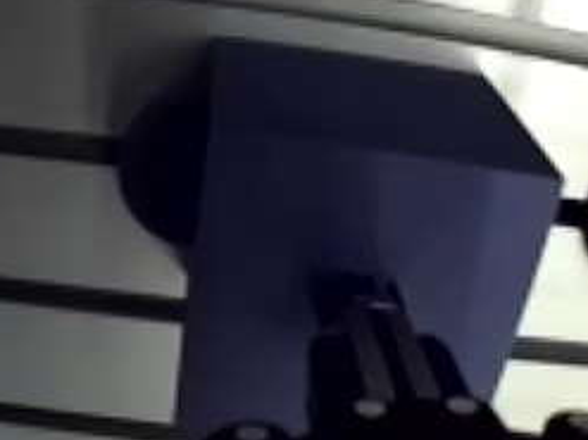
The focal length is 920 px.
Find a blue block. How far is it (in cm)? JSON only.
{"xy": [382, 174], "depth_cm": 18.0}
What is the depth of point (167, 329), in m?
0.28
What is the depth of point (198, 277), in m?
0.19
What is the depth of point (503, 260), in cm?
18.9
